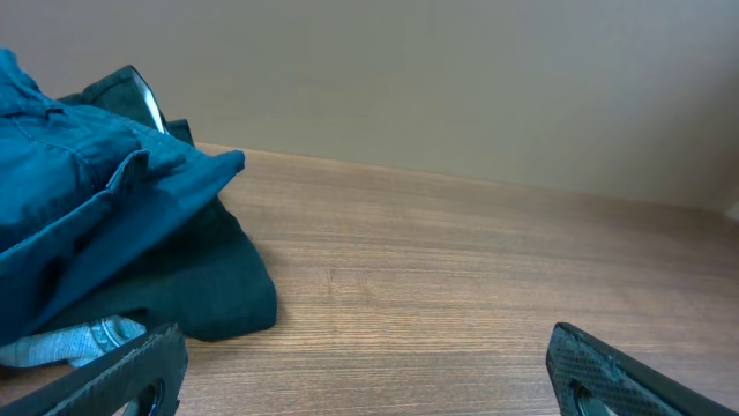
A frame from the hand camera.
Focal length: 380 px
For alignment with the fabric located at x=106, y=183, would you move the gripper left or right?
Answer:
Left
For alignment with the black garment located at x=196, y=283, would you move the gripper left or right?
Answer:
Left
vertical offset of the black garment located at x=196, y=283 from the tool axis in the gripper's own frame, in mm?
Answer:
93mm down
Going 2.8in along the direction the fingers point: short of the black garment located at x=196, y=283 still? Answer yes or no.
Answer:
Yes
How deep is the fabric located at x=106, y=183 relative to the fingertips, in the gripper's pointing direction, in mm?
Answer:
143mm
